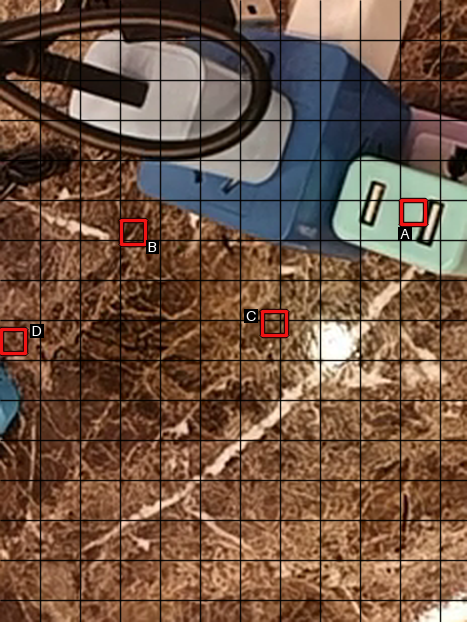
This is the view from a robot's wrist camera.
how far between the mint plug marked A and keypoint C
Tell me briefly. Roughly 0.121 m in a straight line.
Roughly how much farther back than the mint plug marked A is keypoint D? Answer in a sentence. It's 0.206 m deeper.
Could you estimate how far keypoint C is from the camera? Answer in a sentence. Its depth is about 0.297 m.
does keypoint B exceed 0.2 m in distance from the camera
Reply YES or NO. YES
